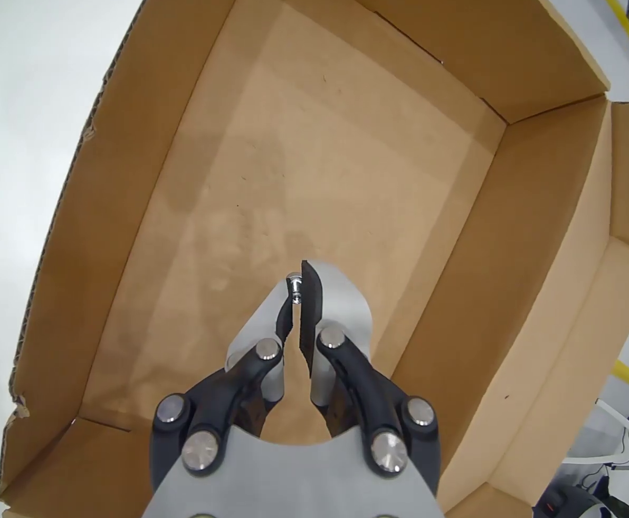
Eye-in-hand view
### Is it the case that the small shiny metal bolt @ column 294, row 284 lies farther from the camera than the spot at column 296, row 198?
no

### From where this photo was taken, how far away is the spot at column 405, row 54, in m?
0.160 m

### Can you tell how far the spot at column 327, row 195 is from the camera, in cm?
16.5 cm

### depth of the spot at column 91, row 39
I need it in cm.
12.4 cm

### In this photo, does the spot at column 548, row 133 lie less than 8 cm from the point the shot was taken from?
no

